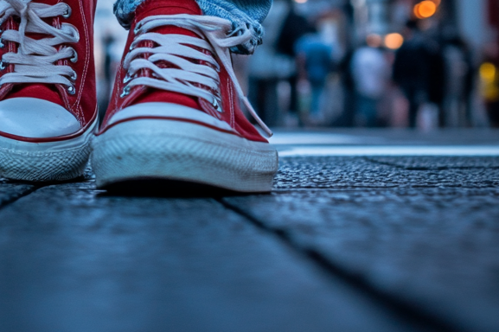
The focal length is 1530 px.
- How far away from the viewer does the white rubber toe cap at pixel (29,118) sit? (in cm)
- That's 121.5 cm.
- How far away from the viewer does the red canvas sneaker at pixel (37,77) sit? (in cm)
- That's 125.8 cm.
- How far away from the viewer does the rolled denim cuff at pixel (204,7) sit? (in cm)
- That's 117.0 cm.
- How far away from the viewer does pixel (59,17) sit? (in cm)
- That's 130.2 cm.
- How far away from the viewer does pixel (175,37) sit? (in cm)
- That's 114.2 cm.
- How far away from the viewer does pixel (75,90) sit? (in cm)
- That's 128.5 cm.
